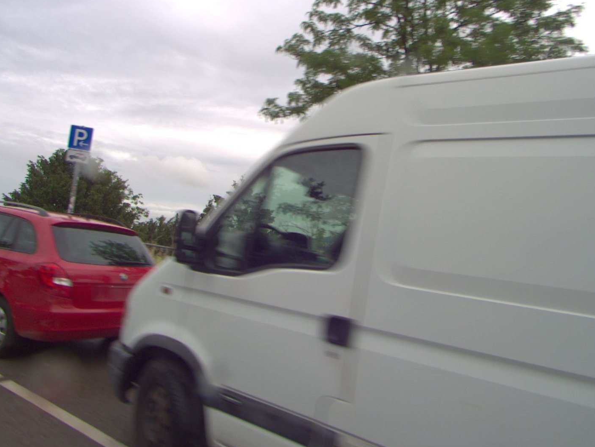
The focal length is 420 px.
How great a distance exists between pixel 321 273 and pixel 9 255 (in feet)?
12.4

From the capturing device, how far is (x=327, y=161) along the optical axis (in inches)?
96.4

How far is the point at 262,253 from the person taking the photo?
2.45 meters

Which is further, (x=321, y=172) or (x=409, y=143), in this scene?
(x=321, y=172)

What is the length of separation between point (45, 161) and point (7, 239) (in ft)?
67.8

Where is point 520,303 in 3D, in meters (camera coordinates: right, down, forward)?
(0.86, 0.30, 1.61)

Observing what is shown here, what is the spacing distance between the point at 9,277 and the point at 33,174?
20366 millimetres

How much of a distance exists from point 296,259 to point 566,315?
1237 mm

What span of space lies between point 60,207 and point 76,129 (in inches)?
642

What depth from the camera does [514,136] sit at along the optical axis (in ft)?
5.85

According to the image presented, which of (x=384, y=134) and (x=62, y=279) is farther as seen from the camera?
(x=62, y=279)

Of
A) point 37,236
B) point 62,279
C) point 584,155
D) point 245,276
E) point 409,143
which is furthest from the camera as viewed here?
point 37,236

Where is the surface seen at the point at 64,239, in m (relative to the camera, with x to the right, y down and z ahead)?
(-2.30, 0.15, 4.14)

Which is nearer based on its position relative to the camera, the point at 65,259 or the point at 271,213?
the point at 271,213

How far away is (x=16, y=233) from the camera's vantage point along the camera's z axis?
446cm

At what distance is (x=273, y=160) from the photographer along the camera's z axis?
243 centimetres

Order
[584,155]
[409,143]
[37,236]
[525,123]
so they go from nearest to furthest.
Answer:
[584,155] < [525,123] < [409,143] < [37,236]

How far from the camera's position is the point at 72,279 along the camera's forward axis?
4047mm

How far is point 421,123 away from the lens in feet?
6.55

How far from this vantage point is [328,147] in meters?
2.20

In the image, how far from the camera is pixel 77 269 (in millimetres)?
4108

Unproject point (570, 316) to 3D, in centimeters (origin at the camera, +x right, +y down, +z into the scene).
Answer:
(97, 32, 149)

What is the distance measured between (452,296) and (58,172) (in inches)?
924
